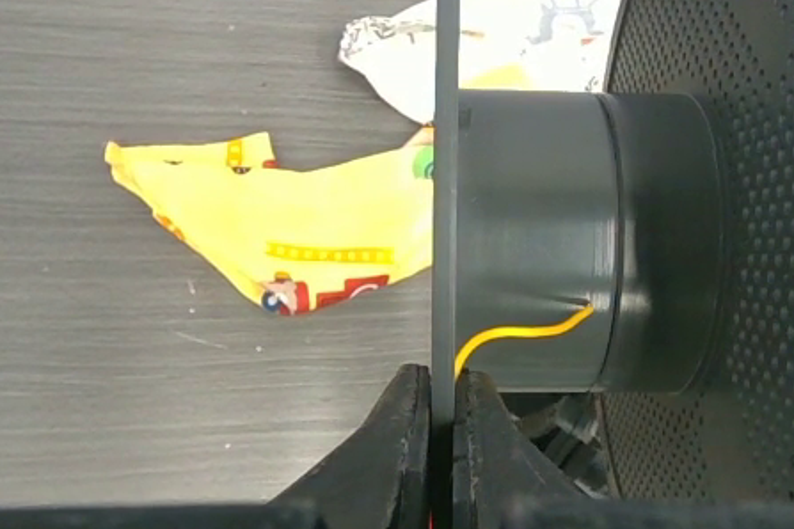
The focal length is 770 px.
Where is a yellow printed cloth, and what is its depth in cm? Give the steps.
Position in the image: (311, 236)
Edges: (268, 138), (273, 311)
Size in the image = sqrt((273 - 268)**2 + (311 - 138)**2) = 173 px
Actual size ~ 13.5 cm
Distance from the camera = focal length * actual size / size in the image = 770 * 13.5 / 173 = 60.1 cm
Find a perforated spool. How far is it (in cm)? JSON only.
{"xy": [746, 32], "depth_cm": 15.2}
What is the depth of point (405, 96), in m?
0.625
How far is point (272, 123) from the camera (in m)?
0.605
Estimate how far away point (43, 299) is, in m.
0.541
